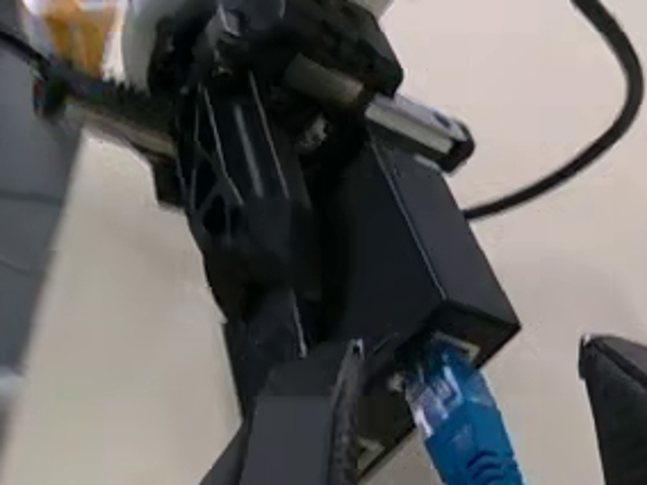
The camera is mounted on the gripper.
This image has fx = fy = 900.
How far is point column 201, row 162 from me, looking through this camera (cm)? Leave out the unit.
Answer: 18.3
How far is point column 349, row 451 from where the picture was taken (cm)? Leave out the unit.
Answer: 7.9
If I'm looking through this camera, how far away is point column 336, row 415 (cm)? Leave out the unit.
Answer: 7.9
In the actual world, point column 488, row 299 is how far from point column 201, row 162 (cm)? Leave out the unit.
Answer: 6.8
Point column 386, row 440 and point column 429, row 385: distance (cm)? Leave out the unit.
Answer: 2.3
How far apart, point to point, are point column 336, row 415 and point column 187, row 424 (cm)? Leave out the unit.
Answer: 21.3
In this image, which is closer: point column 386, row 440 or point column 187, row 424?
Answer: point column 386, row 440
